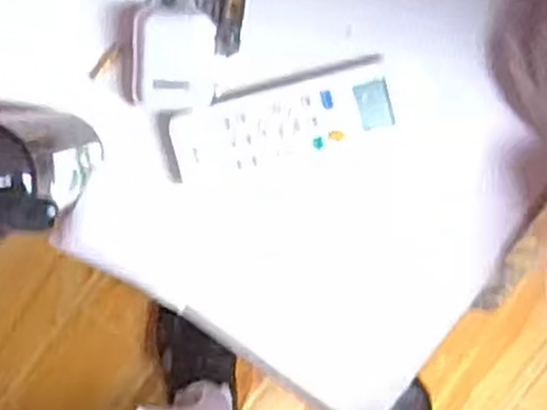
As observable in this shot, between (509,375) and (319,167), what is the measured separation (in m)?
0.623

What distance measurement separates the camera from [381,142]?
47.1cm

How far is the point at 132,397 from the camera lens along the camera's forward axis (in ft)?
3.390

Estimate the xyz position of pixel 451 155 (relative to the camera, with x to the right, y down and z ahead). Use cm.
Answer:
(10.3, -2.9, 48.6)

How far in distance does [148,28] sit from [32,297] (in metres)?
0.636

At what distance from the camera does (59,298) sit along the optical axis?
3.332 feet

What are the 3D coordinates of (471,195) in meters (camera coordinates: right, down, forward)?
(0.116, -0.006, 0.493)

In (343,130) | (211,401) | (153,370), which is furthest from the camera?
(153,370)

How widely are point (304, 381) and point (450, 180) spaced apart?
0.485 ft

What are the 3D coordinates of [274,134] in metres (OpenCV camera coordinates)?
(0.001, -0.039, 0.467)

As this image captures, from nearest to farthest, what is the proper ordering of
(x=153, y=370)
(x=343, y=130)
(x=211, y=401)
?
1. (x=343, y=130)
2. (x=211, y=401)
3. (x=153, y=370)

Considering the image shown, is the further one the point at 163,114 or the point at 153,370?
the point at 153,370

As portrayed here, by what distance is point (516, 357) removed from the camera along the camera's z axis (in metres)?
0.995

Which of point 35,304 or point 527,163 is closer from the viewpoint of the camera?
point 527,163

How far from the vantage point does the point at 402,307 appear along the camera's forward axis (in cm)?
51.7

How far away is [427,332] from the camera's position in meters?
0.517

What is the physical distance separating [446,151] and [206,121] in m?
0.139

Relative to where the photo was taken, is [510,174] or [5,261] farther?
[5,261]

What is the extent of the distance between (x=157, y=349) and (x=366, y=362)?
53.0cm

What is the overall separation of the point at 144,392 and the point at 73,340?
0.105 metres

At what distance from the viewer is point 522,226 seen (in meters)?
0.495

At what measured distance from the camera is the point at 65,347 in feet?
3.377

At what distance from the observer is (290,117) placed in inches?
18.35
